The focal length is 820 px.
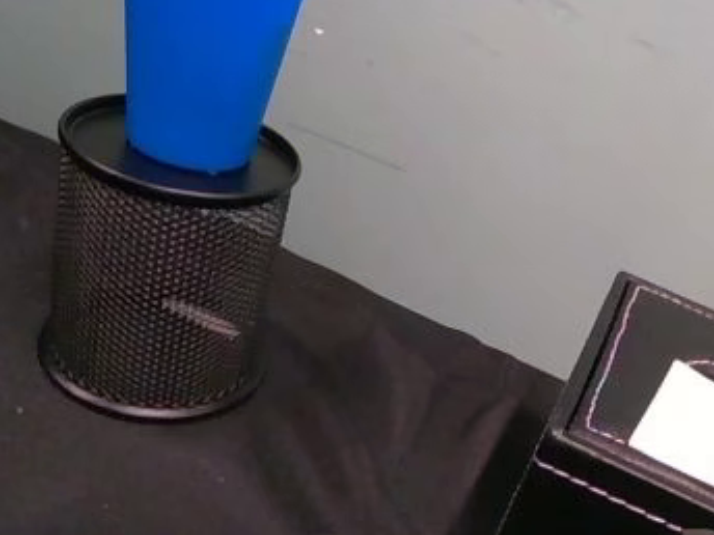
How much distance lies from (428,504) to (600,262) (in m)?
0.411

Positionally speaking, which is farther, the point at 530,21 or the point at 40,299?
the point at 530,21

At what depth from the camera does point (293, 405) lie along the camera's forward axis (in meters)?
0.345

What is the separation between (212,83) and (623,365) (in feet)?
0.529

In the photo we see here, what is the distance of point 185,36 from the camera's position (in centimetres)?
26.2

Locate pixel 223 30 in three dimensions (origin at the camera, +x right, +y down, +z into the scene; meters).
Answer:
(-0.041, -0.073, 0.261)

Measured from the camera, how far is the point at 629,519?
8.35 inches

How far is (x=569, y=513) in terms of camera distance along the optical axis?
22.0 centimetres

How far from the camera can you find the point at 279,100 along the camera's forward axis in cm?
74.6

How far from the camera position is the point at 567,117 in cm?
64.0

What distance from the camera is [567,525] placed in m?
0.222

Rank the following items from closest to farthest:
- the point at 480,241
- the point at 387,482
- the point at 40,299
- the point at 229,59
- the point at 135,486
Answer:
the point at 229,59 → the point at 135,486 → the point at 387,482 → the point at 40,299 → the point at 480,241

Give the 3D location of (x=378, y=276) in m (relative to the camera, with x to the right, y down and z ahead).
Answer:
(0.022, 0.009, 0.770)

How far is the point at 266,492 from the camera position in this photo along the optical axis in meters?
0.301

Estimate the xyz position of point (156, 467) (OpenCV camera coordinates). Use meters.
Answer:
(-0.071, 0.072, 0.300)

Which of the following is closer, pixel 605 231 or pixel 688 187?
pixel 688 187

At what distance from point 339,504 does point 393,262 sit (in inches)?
18.34

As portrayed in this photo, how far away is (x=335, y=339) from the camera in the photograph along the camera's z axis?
392mm

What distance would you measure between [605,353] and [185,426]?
16.1cm

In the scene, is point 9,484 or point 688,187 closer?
point 9,484

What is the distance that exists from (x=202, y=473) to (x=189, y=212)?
97 millimetres

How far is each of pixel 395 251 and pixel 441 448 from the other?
420mm

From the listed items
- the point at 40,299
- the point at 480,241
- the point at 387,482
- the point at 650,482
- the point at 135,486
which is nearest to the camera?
the point at 650,482
